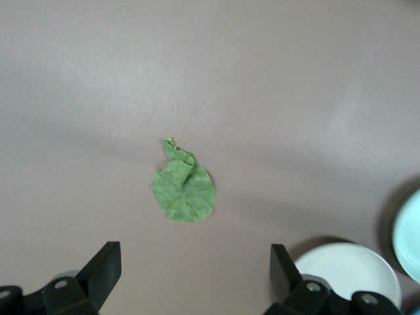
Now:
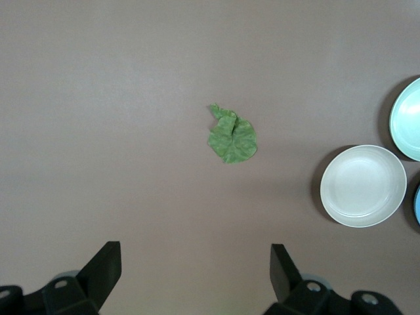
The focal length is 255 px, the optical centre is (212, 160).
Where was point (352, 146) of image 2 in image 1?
[341, 239]
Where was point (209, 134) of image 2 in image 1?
[154, 176]
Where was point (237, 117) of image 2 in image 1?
[195, 165]
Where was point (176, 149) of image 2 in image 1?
[108, 184]
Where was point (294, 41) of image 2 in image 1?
[297, 83]
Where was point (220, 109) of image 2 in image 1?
[176, 148]
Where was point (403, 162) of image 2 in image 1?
[400, 276]
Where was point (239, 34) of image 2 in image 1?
[224, 55]
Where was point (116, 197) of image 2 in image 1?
[17, 224]
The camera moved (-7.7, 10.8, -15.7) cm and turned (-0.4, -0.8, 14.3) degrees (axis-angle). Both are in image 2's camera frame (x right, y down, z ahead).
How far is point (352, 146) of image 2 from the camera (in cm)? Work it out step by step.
In image 1: (341, 239)
Lens distortion: small
Without the rotation = (341, 239) rotated by (0.4, 0.8, -14.3) degrees = (361, 203)
Parallax in y = 203 - 146 = 57 px
Pixels from centre = 203 - 160 = 43 px
Depth = (focal length × move down - pixels from centre × move ahead) / parallax = (255 × 10.8 - 43 × (-15.7)) / 57 = (2754 - (-675.1)) / 57 = 3429.1 / 57 = 60.2 cm
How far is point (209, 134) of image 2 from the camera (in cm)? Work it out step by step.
In image 1: (154, 176)
Lens distortion: small
Without the rotation = (154, 176) rotated by (0.4, 0.8, -14.3) degrees = (163, 188)
Parallax in y = 188 - 134 = 54 px
Pixels from centre = 188 - 160 = 28 px
Depth = (focal length × move down - pixels from centre × move ahead) / parallax = (255 × 10.8 - 28 × (-15.7)) / 54 = (2754 - (-439.6)) / 54 = 3193.6 / 54 = 59.1 cm
